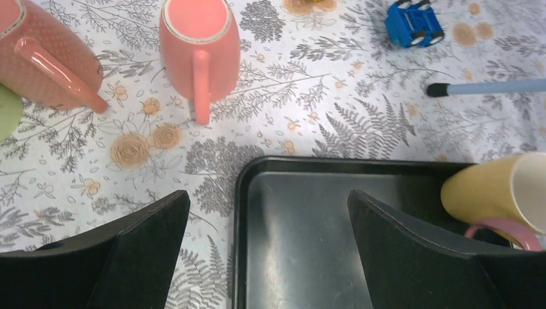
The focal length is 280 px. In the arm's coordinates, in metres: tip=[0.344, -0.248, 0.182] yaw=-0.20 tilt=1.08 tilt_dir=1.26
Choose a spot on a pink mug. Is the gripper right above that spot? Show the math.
Pink mug: pixel (50, 64)
Where the gripper would land: (243, 202)
Gap right in the image ~ -0.167 m
Gap up in the image ~ 0.108 m
Image right, in the arm's axes = (cos(yaw), sin(yaw)) = (cos(-0.20), sin(-0.20)) = (0.980, -0.199)
Image up, in the arm's axes = (-sin(yaw), cos(yaw)) = (0.199, 0.980)
Move = gap right * image right + gap up * image up = -0.167 * (0.980, -0.199) + 0.108 * (0.199, 0.980) = (-0.142, 0.139) m
New position = tip + move = (0.344, -0.248) + (-0.142, 0.139) = (0.202, -0.109) m
Length of the move = sqrt((-0.142)**2 + 0.139**2) = 0.199 m
Lined up (within 0.02 m)? 0.199 >= 0.02, so no
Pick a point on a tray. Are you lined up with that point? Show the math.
Tray: pixel (298, 271)
Where the gripper would land: (243, 202)
Gap right in the image ~ 0.064 m
Gap up in the image ~ -0.076 m
Image right, in the arm's axes = (cos(yaw), sin(yaw)) = (cos(-0.20), sin(-0.20)) = (0.980, -0.199)
Image up, in the arm's axes = (-sin(yaw), cos(yaw)) = (0.199, 0.980)
Move = gap right * image right + gap up * image up = 0.064 * (0.980, -0.199) + (-0.076) * (0.199, 0.980) = (0.048, -0.087) m
New position = tip + move = (0.344, -0.248) + (0.048, -0.087) = (0.392, -0.335) m
Length of the move = sqrt(0.048**2 + (-0.087)**2) = 0.099 m
Lined up (within 0.02 m)? 0.099 >= 0.02, so no
